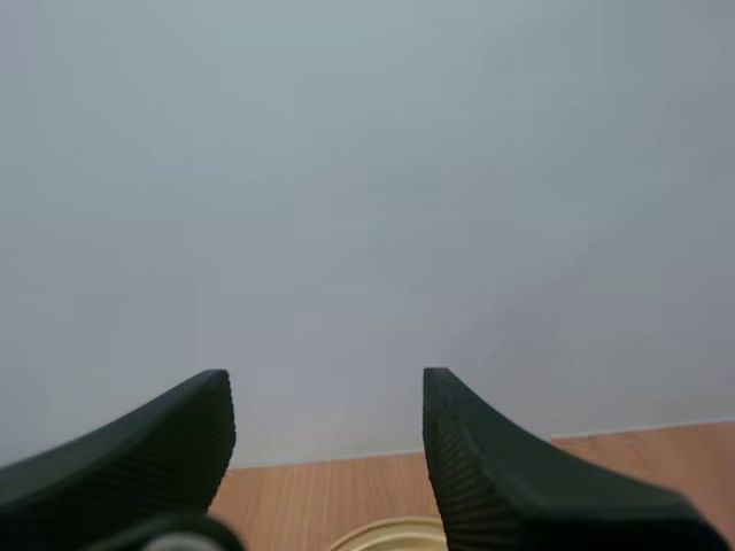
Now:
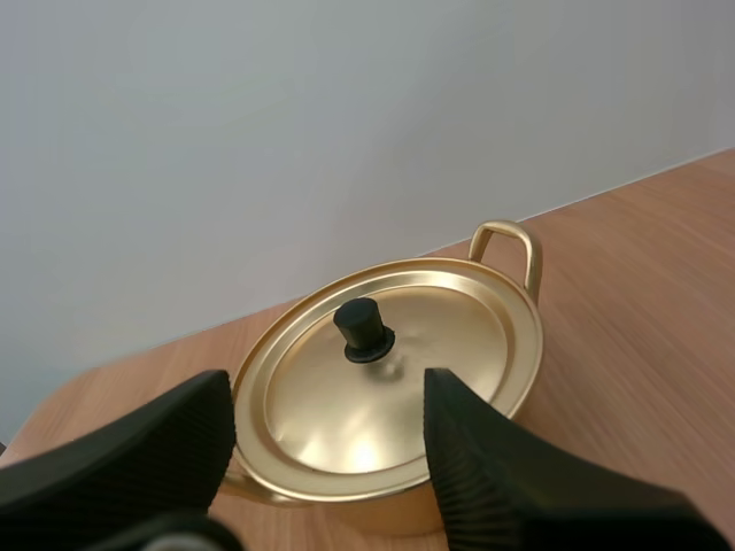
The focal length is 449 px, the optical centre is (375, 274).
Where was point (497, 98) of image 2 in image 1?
[558, 350]
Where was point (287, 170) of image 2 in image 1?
[346, 369]
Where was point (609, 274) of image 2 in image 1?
out of view
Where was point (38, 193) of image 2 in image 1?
[103, 340]
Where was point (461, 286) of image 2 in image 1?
out of view
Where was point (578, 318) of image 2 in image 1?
out of view
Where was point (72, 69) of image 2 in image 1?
[176, 254]
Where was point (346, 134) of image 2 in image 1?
[411, 352]
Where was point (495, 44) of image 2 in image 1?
[570, 310]
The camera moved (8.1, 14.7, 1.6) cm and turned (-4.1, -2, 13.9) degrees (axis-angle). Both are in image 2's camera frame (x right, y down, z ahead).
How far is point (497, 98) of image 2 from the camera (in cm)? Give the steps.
In image 1: (558, 350)
Lens distortion: small
Without the rotation = (558, 350) rotated by (4.1, 2, -13.9) degrees = (584, 270)
Disparity in y = 270 - 98 = 172 px
Pixels from centre = 270 - 274 = -4 px
Depth = (focal length * move down - pixels from centre * move ahead) / disparity = (449 * 14.7 - (-4) * 1.6) / 172 = (6600.3 - (-6.4)) / 172 = 6606.7 / 172 = 38.4 cm
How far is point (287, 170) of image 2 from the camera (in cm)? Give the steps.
In image 1: (346, 369)
Lens distortion: small
Without the rotation = (346, 369) rotated by (4.1, 2, -13.9) degrees = (381, 338)
Disparity in y = 338 - 170 = 168 px
Pixels from centre = 338 - 274 = 64 px
Depth = (focal length * move down - pixels from centre * move ahead) / disparity = (449 * 14.7 - 64 * 1.6) / 168 = (6600.3 - 102.4) / 168 = 6497.9 / 168 = 38.7 cm
